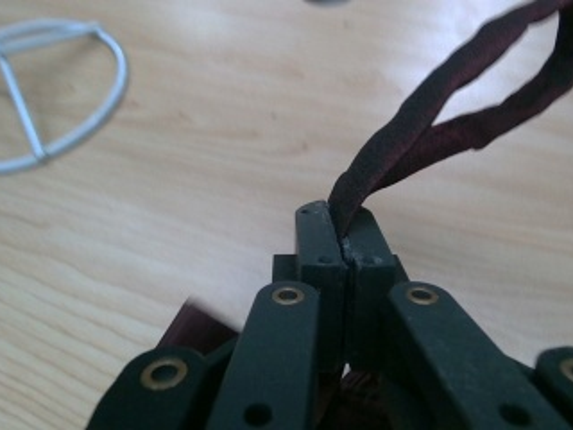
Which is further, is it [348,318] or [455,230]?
[455,230]

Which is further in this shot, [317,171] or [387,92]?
[387,92]

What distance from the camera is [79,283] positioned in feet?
0.656

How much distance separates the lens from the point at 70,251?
0.209 m

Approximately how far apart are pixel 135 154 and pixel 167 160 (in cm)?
2.1

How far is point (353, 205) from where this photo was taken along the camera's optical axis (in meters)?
0.107

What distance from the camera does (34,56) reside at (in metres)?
0.283

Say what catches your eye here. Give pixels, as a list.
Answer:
- wire stand (20, 97)

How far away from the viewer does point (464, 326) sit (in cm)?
6.3

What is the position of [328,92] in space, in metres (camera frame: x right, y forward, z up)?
(0.028, 0.255, 0.081)

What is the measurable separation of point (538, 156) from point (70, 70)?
30.8 cm

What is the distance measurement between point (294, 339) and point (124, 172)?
20.1 cm

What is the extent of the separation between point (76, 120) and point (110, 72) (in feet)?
0.149

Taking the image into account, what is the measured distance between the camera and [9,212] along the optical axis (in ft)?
0.725

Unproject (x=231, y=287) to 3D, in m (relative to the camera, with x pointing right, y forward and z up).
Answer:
(-0.027, 0.195, -0.036)

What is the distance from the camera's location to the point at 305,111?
248mm

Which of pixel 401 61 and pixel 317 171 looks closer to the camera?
pixel 317 171

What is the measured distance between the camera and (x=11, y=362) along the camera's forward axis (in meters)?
0.183
